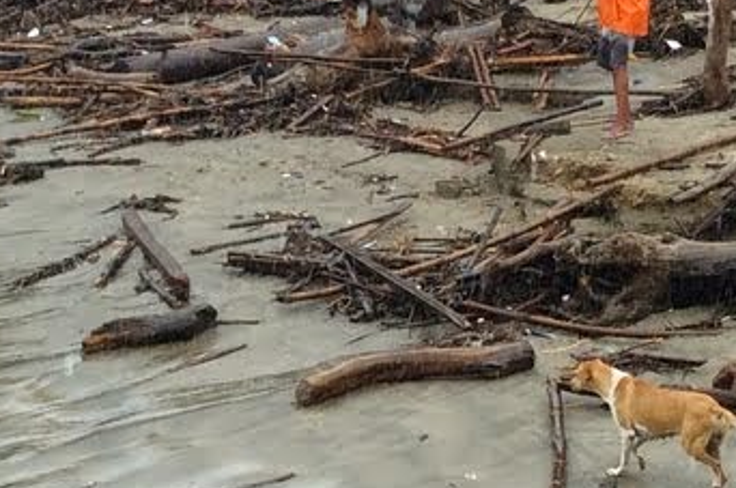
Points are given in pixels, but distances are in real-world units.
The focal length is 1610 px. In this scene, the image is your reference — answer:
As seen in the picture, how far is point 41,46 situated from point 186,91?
8.27ft

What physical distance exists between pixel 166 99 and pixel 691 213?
20.6 ft

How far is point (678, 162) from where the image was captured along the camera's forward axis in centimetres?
1107

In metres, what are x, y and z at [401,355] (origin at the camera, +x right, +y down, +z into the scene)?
(0.17, 0.57, 8.29)

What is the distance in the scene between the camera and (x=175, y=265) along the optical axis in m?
10.0

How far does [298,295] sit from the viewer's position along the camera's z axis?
31.4 ft

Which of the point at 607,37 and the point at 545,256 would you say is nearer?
the point at 545,256

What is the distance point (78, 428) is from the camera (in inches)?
319

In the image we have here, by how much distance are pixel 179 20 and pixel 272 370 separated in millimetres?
11136

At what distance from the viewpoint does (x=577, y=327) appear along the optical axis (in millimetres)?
8824

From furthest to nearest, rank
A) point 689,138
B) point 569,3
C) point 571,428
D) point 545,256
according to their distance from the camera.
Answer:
point 569,3
point 689,138
point 545,256
point 571,428

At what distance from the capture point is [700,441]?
6792mm

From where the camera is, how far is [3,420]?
8.26 metres

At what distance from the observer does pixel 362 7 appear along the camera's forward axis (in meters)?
15.4

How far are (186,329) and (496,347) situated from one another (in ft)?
5.97

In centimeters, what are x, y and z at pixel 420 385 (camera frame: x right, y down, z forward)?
(27, 73, 835)

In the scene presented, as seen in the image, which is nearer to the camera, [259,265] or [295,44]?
[259,265]

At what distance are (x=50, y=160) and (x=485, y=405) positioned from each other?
6.18m

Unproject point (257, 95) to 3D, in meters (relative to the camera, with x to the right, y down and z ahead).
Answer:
(-1.02, -1.37, 14.99)

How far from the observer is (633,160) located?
11.4m

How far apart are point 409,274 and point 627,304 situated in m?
1.34

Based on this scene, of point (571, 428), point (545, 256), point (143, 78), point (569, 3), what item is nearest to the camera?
point (571, 428)

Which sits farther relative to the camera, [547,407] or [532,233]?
[532,233]
